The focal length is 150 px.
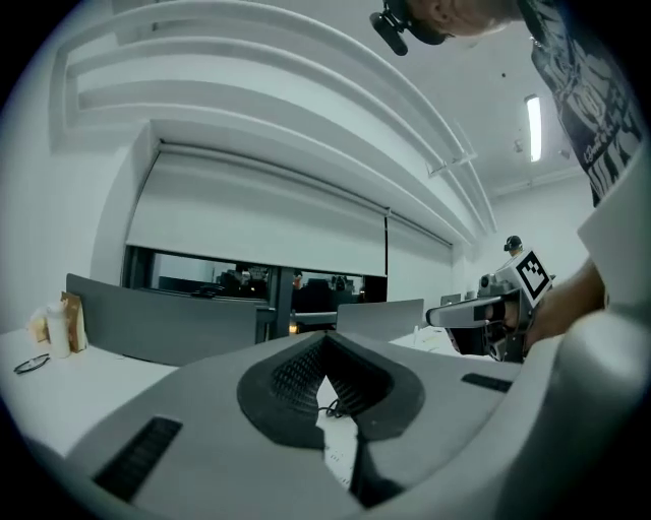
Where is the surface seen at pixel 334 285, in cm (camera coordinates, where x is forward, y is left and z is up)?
(104.8, -6.5, -18.2)

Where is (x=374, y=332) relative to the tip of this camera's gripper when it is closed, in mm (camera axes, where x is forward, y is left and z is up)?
(627, -254, -329)

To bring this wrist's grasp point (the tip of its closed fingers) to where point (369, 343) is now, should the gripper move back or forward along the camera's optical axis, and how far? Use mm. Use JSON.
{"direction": "back", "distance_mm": 19}

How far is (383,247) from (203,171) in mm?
1362

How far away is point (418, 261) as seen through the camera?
59.15 inches

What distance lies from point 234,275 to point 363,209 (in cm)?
102.7

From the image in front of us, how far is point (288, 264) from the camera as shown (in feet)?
2.77

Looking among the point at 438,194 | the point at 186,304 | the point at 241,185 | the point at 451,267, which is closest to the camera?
the point at 186,304

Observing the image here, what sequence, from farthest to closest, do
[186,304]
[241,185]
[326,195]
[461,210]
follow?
[461,210] > [326,195] > [241,185] > [186,304]

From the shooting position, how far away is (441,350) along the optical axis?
628mm

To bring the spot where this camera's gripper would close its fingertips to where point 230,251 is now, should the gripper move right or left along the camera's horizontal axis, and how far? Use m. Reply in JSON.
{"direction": "left", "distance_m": 0.483}

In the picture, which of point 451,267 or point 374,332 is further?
point 451,267

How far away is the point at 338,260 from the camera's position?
1.01m

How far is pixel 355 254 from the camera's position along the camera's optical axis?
3.552 feet

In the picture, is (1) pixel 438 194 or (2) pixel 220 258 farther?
(1) pixel 438 194

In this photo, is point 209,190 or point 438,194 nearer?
point 209,190

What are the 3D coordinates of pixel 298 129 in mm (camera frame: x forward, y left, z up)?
(740, 154, 770)

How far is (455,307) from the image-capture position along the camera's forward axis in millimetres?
166

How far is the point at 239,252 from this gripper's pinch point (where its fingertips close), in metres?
0.76

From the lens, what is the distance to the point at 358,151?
90.1 cm

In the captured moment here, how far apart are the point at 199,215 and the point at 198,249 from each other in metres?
0.17

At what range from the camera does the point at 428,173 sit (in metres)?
1.05

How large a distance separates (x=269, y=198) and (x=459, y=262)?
8.885 ft

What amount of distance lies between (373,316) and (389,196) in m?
0.90

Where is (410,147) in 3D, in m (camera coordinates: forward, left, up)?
(0.994, -0.700, 0.917)

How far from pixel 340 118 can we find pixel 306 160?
0.37 m

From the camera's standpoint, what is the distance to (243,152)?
713 millimetres
